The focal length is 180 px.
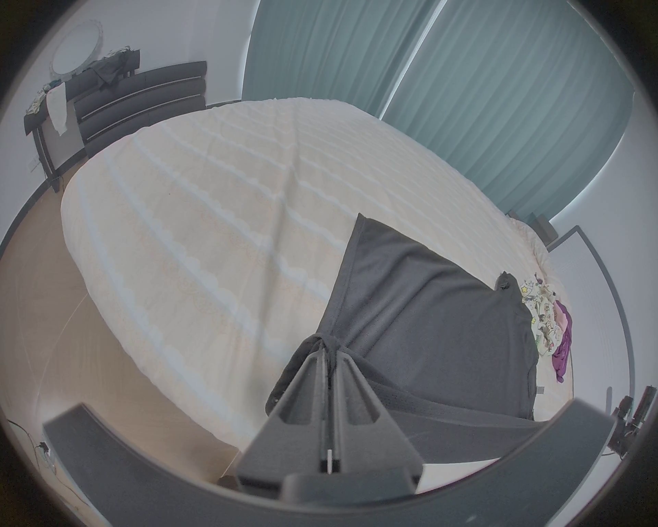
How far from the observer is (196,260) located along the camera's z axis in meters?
0.169

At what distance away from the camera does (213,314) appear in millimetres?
150

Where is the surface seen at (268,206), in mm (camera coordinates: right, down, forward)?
(-85, -83, 243)

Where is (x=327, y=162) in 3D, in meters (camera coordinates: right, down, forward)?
(-0.001, -0.225, 0.364)

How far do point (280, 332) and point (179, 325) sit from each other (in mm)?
99

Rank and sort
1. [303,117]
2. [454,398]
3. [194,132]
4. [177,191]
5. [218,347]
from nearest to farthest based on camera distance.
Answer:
[218,347], [454,398], [177,191], [194,132], [303,117]

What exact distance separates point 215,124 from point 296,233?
0.407m

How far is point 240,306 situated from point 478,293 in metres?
0.419

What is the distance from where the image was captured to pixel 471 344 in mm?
225

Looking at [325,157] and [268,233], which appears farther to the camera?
[325,157]

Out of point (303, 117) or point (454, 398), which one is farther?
point (303, 117)

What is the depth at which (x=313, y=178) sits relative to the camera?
312 mm

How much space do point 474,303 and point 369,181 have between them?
33.6 centimetres

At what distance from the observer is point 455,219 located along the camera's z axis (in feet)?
1.476

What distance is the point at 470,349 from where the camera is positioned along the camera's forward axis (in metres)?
0.218

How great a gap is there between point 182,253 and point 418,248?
1.100 ft

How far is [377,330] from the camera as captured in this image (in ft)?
0.616

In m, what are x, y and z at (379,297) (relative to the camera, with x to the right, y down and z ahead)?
(0.063, 0.041, 0.213)

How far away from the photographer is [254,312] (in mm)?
163

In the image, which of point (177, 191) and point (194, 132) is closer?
point (177, 191)

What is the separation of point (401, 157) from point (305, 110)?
0.424 meters

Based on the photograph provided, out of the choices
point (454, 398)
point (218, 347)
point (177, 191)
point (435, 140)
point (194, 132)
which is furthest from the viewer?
point (435, 140)

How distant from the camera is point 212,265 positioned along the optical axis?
0.174 m
